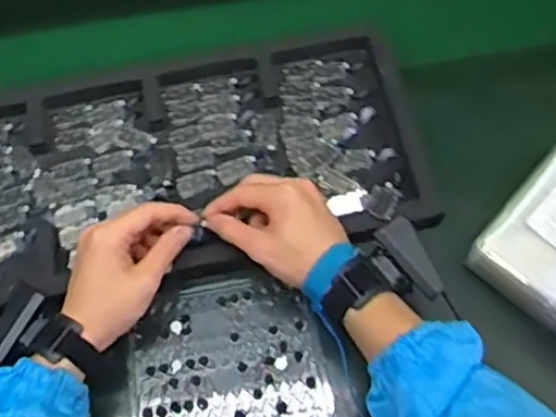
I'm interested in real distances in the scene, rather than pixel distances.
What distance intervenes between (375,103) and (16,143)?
1.184 feet

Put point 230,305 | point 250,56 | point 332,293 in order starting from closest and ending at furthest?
point 332,293
point 230,305
point 250,56

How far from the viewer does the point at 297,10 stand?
0.768 m

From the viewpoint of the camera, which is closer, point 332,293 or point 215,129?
point 332,293

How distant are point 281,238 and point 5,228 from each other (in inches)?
10.96

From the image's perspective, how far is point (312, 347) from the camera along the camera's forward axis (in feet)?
2.052

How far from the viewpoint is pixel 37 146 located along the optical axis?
68.3 cm

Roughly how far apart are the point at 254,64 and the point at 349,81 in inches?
3.93

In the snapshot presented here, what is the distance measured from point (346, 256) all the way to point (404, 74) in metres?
0.250

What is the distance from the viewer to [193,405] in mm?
606

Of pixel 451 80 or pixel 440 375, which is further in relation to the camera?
pixel 451 80

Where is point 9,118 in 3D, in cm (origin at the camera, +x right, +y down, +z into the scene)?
(-27.0, -9.1, 69.8)

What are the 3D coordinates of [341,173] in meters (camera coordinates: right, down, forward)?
(0.061, -0.034, 0.679)

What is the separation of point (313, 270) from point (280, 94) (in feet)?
0.742

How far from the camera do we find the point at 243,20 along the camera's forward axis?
2.480 feet

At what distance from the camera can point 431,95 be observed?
705 mm

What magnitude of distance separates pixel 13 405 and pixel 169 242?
17.3 cm

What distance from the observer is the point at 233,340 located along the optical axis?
0.630 metres

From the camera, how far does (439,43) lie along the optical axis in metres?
0.728

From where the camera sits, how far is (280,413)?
606 mm

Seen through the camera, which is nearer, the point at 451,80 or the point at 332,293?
the point at 332,293

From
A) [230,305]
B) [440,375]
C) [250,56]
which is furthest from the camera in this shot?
[250,56]

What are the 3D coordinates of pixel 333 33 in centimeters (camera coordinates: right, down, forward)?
(5.9, -18.6, 74.4)
